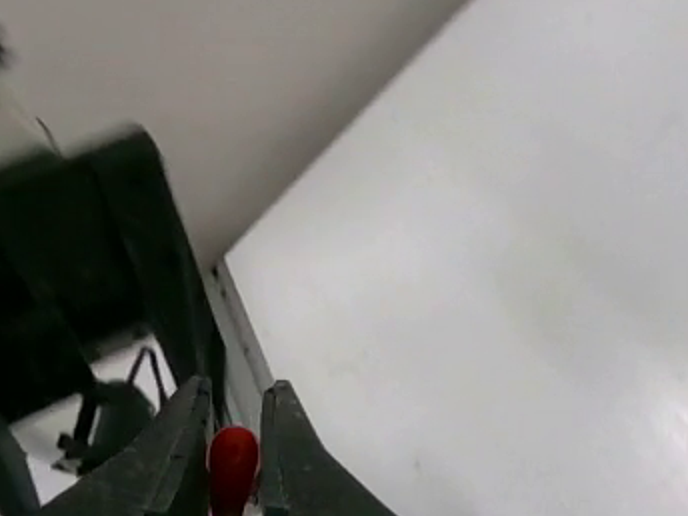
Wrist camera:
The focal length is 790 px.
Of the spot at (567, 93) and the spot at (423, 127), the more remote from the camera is the spot at (423, 127).
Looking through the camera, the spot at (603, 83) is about 0.644 m away.
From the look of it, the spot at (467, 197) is 0.677 m from the camera.
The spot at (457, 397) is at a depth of 0.576 m.
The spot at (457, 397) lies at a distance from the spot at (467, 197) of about 0.184 m.
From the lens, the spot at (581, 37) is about 0.691 m away.
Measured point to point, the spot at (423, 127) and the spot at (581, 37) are 0.159 m apart.
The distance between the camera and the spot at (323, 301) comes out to 0.732 m.
